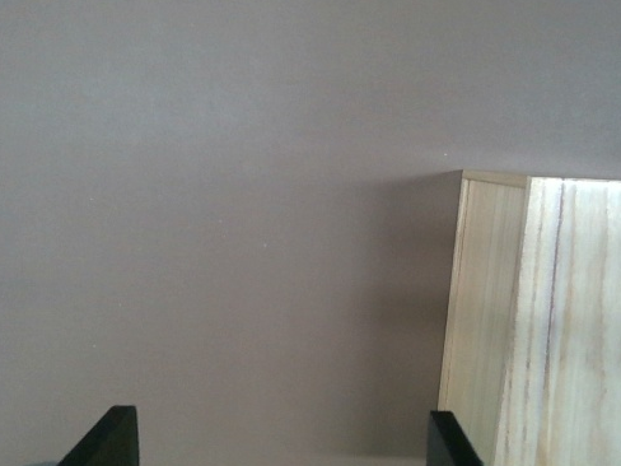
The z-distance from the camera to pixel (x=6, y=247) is 66.3 centimeters.
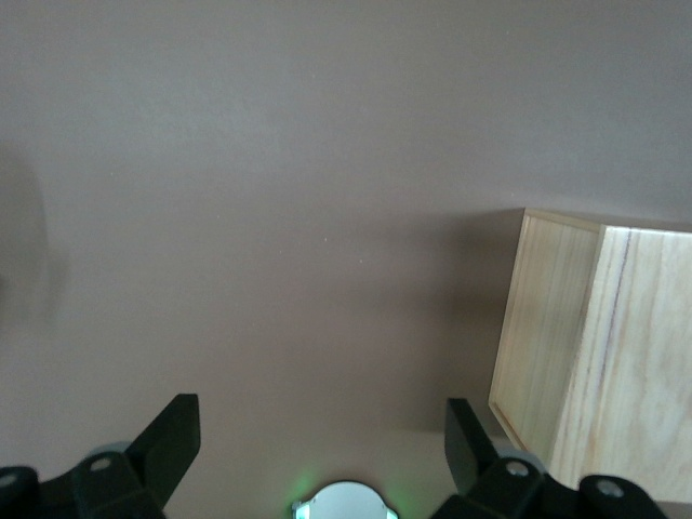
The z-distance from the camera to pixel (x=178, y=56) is 61.1 centimeters.
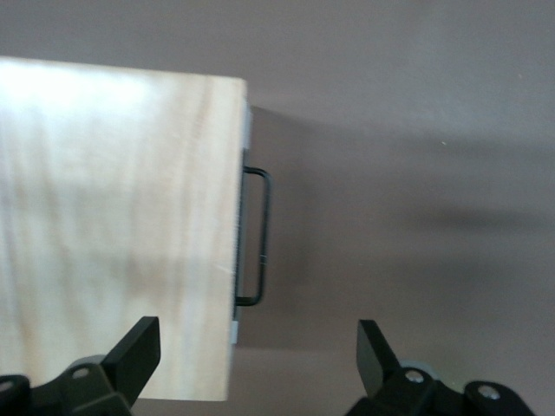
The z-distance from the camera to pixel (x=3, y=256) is 32.9 centimeters.
